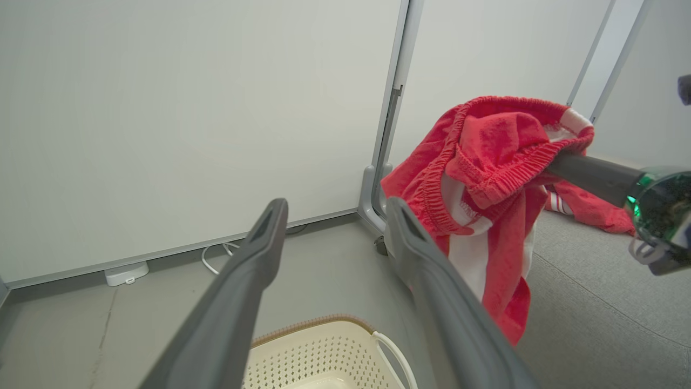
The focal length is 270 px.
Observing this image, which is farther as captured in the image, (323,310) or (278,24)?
(323,310)

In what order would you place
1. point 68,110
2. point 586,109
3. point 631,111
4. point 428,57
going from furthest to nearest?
1. point 586,109
2. point 631,111
3. point 428,57
4. point 68,110

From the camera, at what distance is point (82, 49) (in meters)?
0.426

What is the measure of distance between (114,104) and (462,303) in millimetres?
657

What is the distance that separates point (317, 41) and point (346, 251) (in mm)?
611

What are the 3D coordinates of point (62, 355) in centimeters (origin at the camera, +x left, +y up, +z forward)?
(56.6, -33.8, 48.1)

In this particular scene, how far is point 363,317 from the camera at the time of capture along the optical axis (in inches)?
25.64

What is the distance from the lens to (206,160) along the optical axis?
24.31 inches

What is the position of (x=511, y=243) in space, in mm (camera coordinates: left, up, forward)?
(-126, -44, 198)

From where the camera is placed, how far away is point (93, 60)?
0.440 meters

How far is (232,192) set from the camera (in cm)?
68.8

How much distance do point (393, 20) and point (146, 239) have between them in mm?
843

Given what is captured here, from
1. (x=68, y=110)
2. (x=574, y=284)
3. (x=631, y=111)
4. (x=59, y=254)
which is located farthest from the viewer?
(x=631, y=111)

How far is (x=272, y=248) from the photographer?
0.086 meters

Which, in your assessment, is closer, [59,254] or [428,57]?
[59,254]

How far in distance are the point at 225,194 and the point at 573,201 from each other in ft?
2.428

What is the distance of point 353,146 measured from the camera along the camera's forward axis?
82.0 cm

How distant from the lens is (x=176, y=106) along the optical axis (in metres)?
0.538

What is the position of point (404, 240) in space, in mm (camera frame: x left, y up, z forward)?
(-18, -16, 80)

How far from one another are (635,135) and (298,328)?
62.37 inches

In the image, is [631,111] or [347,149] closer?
[347,149]

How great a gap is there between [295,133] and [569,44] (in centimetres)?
124.8

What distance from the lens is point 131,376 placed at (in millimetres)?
472
